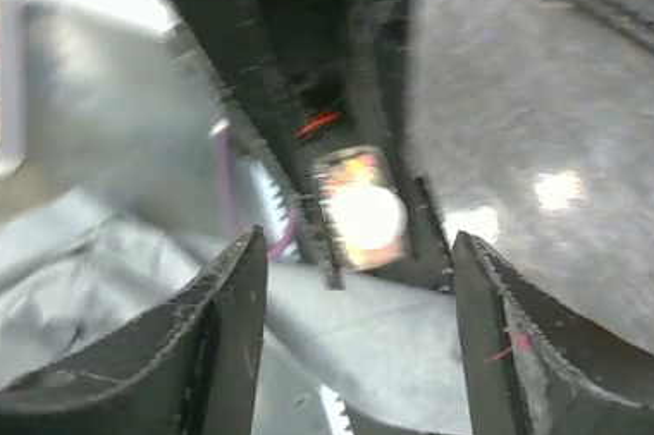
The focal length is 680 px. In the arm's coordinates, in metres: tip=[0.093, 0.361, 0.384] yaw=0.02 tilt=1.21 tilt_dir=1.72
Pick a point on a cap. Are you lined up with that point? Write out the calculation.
Cap: pixel (369, 215)
Spot straight below the gripper: (533, 336)
Error right in the picture ≈ -0.011 m
Error up in the picture ≈ 0.016 m
Picture right, in the arm's axes = (cos(yaw), sin(yaw)) = (cos(0.02), sin(0.02)) = (1.000, 0.020)
Picture up, in the arm's axes = (-sin(yaw), cos(yaw)) = (-0.020, 1.000)
Move = error right × picture right + error up × picture up = -0.011 × (1.000, 0.020) + 0.016 × (-0.020, 1.000) = (-0.011, 0.016) m
Goal = tip + move = (0.093, 0.361) + (-0.011, 0.016) = (0.082, 0.377) m
Distance to move = √((-0.011)² + 0.016²) = 0.019 m
Lined up (within 0.02 m)? 0.019 < 0.02, so yes
